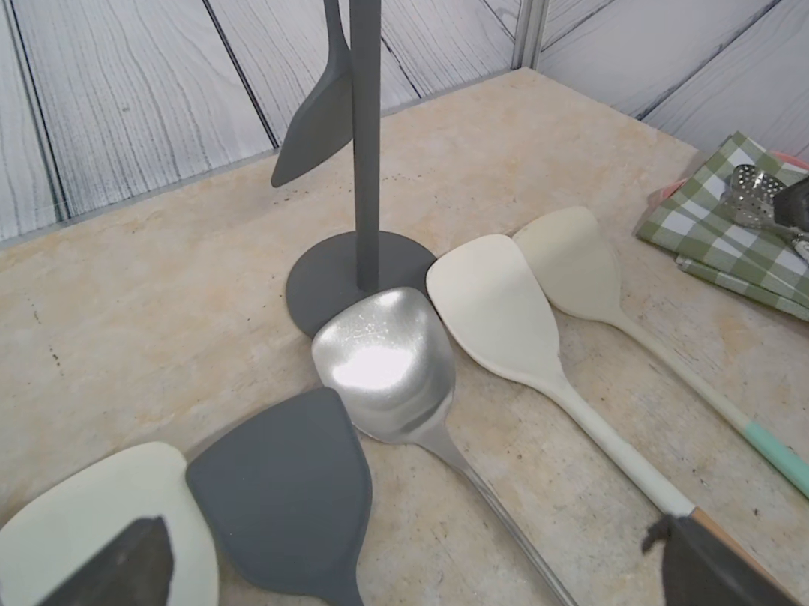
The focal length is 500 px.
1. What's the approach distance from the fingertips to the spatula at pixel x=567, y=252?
334 mm.
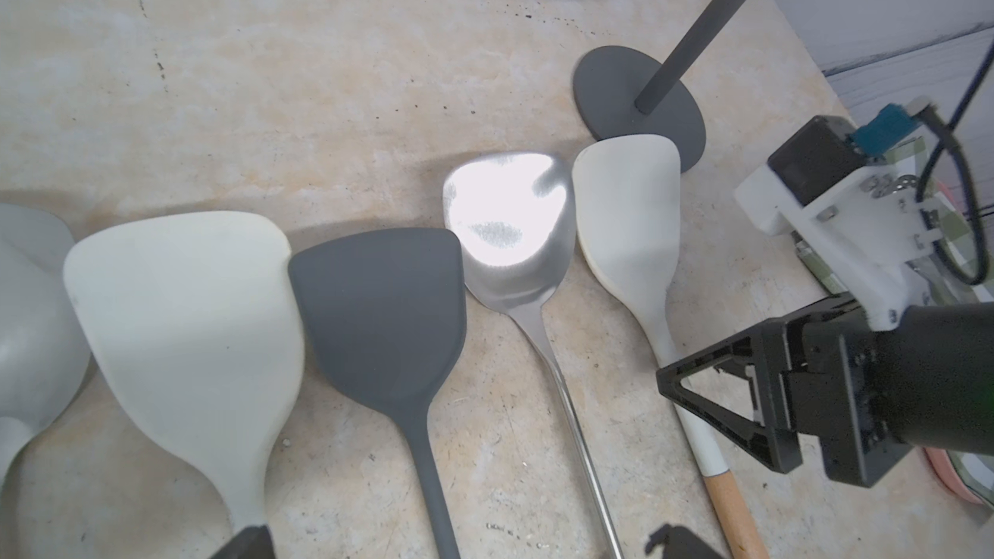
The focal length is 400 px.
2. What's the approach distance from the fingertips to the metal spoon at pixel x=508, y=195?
192 mm.
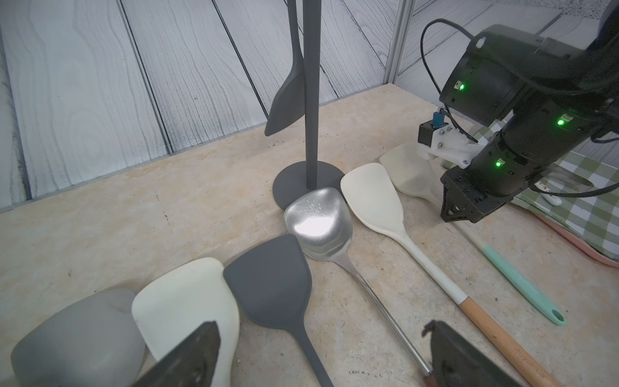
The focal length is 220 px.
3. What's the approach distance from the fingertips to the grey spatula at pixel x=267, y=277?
124 mm.
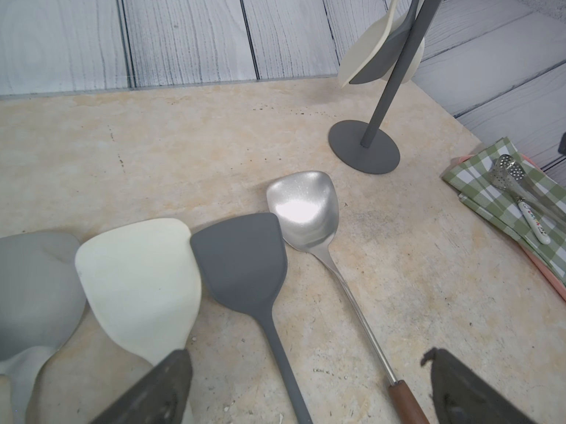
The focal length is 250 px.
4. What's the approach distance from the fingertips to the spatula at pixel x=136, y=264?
111 mm.
